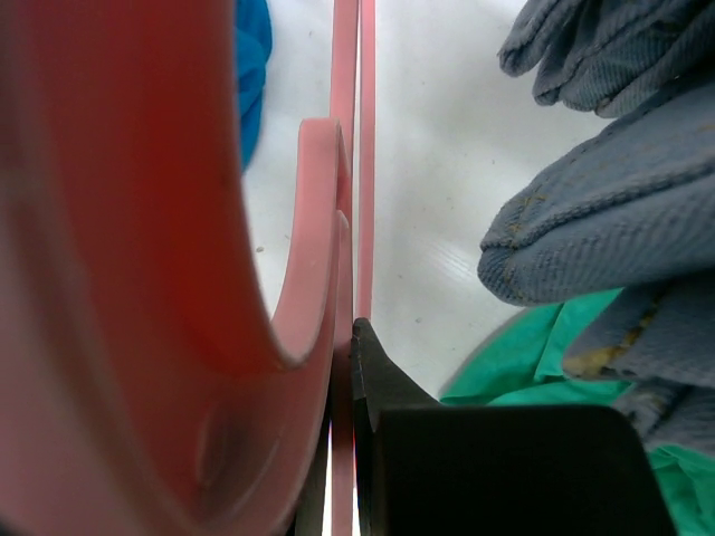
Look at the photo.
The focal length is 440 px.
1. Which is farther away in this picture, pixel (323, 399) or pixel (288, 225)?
pixel (288, 225)
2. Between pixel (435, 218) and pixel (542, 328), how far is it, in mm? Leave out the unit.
110
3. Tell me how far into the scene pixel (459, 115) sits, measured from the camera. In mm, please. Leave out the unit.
336
